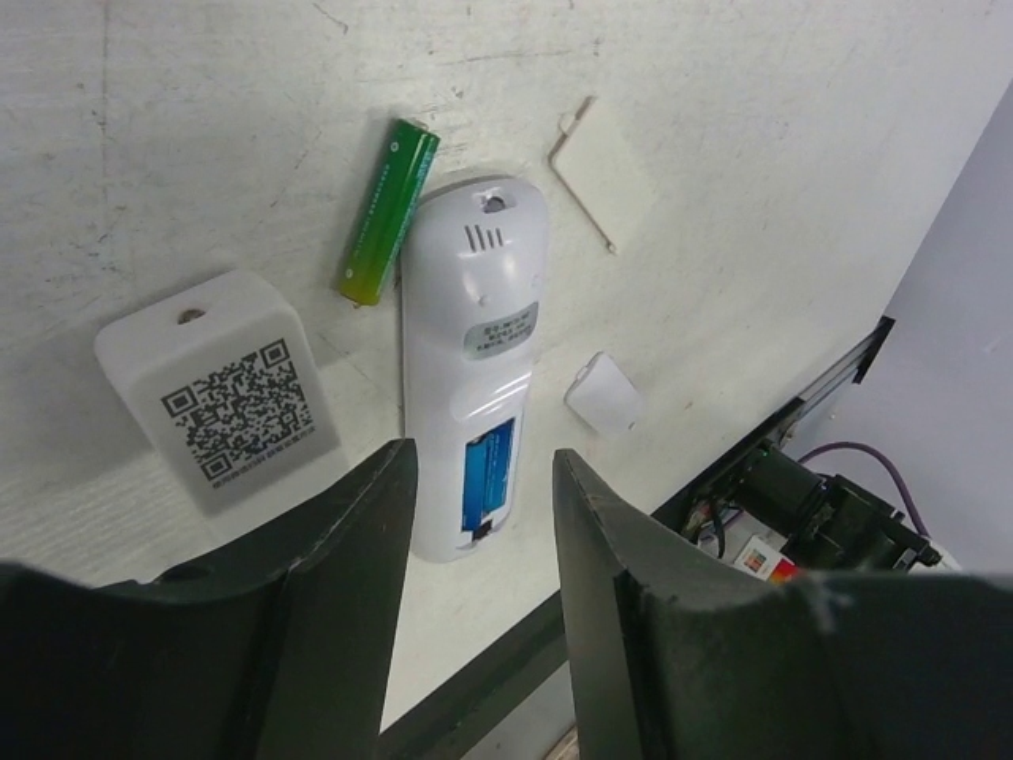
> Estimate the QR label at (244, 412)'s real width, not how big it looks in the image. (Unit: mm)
roughly 25 millimetres
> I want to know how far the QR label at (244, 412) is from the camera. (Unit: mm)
roughly 128 millimetres
